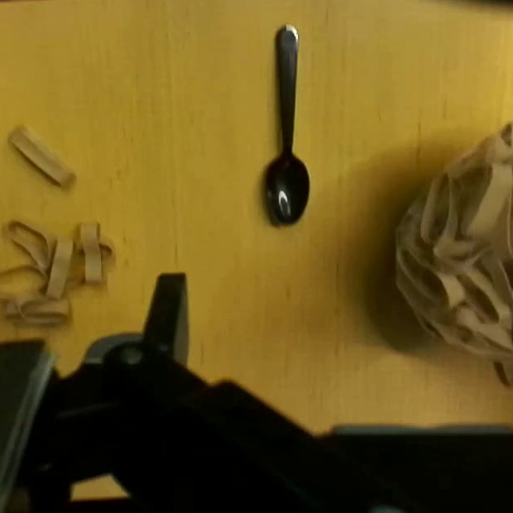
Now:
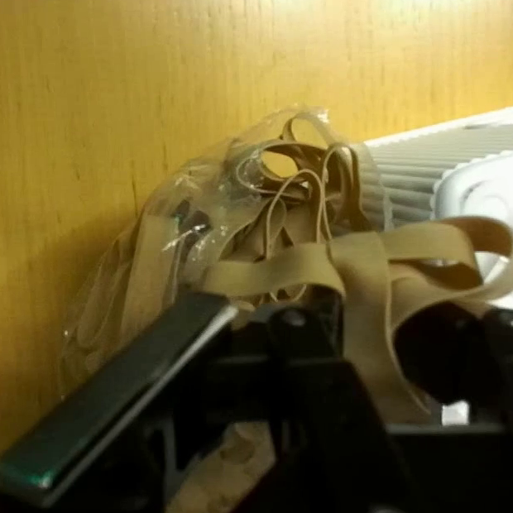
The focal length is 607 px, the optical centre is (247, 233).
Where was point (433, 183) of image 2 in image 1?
out of view
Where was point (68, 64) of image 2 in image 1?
[381, 32]
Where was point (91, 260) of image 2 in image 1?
[380, 179]
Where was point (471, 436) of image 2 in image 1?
on the gripper
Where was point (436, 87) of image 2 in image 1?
out of view
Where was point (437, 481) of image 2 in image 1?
on the gripper
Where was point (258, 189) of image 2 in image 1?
out of view
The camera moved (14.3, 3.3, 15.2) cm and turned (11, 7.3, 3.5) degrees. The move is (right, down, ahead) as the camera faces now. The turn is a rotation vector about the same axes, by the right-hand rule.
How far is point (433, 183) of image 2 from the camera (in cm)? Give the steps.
Same point in image 1: out of view, so can't triangulate
Depth by eye ≈ 23.3 cm
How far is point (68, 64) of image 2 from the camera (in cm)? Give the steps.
Same point in image 1: (381, 32)
Lens distortion: small
With the camera's turn undone = (381, 32) rotated by (-11, -7.3, -3.5) degrees = (289, 153)
Parallax in x = 289 − 68 = 221 px
Pixels from centre = 289 − 247 = 42 px
Depth = (focal length × move right − pixels from centre × move ahead) ÷ parallax = (607 × 14.3 − 42 × 15.2) ÷ 221 = (8680.1 − 638.4) ÷ 221 = 8041.7 ÷ 221 = 36.4 cm
